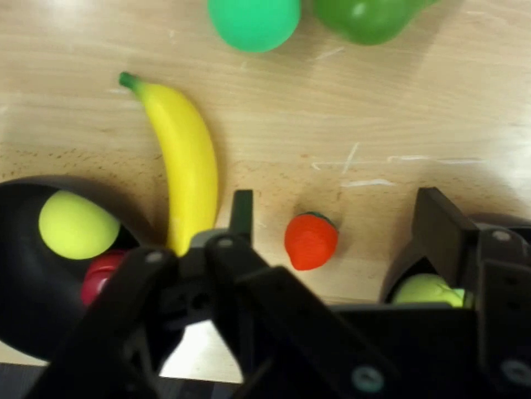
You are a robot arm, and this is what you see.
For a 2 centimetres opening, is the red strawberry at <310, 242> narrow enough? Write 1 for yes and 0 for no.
0

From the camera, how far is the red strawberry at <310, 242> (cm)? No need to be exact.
32

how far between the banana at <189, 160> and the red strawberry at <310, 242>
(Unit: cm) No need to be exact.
11

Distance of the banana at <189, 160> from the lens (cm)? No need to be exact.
31

